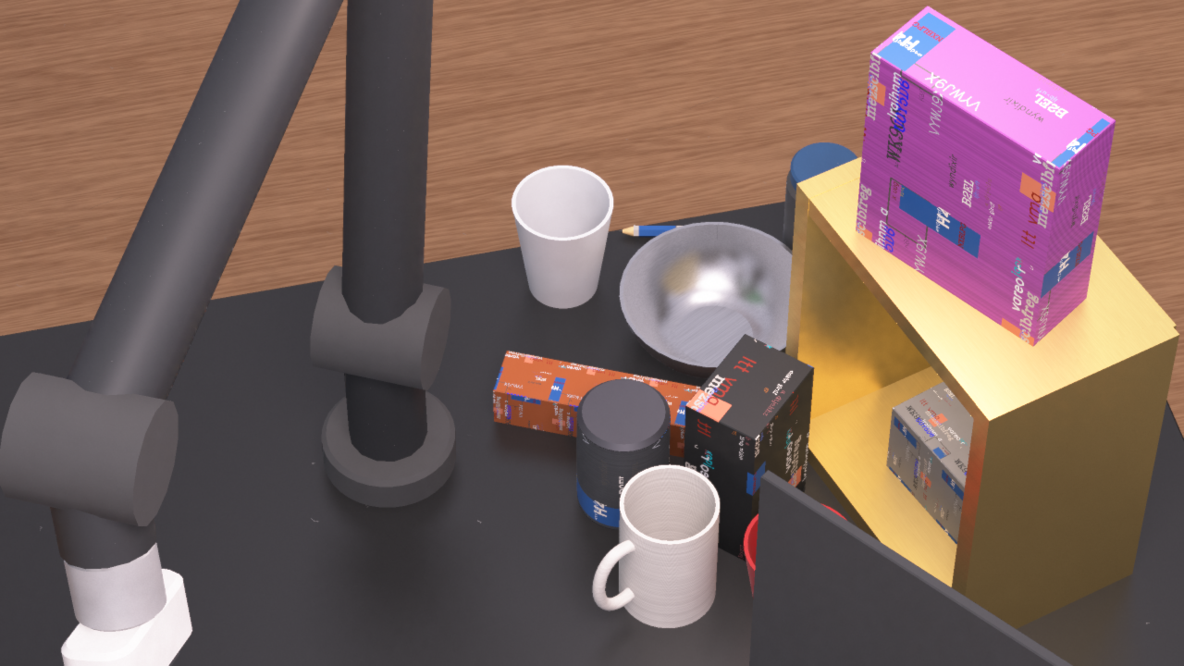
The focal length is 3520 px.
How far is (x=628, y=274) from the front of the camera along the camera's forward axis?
2947 millimetres

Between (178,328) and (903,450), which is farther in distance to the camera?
(903,450)

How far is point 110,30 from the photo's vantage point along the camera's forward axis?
4.520 metres

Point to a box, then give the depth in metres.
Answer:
(749, 431), 2.703 metres

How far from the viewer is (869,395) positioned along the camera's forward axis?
9.543ft

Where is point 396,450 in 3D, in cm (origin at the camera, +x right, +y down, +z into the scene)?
(-15.7, 9.5, 283.2)

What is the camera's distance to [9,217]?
4308 millimetres

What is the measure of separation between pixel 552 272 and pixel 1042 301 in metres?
0.542

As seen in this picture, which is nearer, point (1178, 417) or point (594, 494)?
point (594, 494)

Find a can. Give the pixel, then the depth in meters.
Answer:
[618,443], 2.757 meters

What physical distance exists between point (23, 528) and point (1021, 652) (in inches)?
36.68

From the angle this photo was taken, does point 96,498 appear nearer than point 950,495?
Yes

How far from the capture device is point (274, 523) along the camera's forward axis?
9.332 feet

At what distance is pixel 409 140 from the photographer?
103.32 inches

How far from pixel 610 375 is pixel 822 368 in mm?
177

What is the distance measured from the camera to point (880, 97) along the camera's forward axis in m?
2.534

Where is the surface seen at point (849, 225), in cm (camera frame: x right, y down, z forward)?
(19.4, -8.1, 265.9)

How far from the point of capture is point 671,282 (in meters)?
2.987

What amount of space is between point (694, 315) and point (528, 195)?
6.84 inches
